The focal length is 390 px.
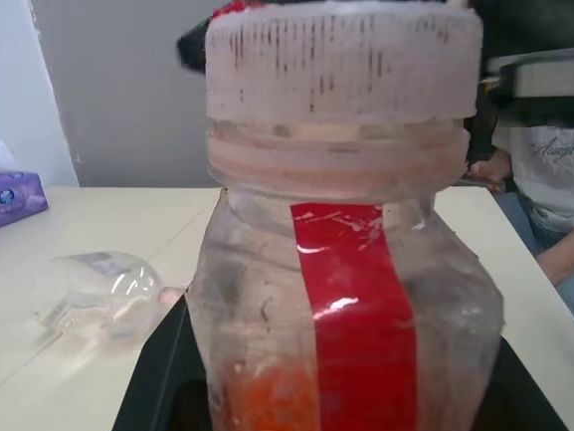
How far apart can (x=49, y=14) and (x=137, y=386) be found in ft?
2.916

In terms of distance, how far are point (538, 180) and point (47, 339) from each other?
0.989 meters

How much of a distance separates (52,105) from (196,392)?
903mm

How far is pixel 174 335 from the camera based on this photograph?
0.224 ft

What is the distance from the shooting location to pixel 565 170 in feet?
2.802

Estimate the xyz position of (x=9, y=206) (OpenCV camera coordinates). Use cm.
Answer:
(-42.3, -1.4, 58.4)

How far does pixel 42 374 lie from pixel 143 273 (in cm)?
10.4

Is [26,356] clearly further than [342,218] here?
Yes

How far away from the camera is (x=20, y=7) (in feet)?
2.346

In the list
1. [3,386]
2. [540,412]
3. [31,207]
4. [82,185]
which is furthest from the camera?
[82,185]

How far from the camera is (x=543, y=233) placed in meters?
0.923

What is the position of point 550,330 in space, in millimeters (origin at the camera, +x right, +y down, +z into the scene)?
(191, 84, 286)

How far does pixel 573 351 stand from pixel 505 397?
26.4 cm

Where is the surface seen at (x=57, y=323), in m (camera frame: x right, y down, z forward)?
(-0.192, 0.090, 0.319)

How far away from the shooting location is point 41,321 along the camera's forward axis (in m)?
0.326

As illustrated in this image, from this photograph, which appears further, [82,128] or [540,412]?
[82,128]

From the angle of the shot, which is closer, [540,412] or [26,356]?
[540,412]

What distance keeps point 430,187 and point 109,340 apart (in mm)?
312

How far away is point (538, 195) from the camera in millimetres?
911

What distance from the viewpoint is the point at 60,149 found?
2.674ft

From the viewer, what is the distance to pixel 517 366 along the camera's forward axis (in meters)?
0.068

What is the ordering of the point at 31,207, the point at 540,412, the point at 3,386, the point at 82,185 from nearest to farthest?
the point at 540,412 → the point at 3,386 → the point at 31,207 → the point at 82,185

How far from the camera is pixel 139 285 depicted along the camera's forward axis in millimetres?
288
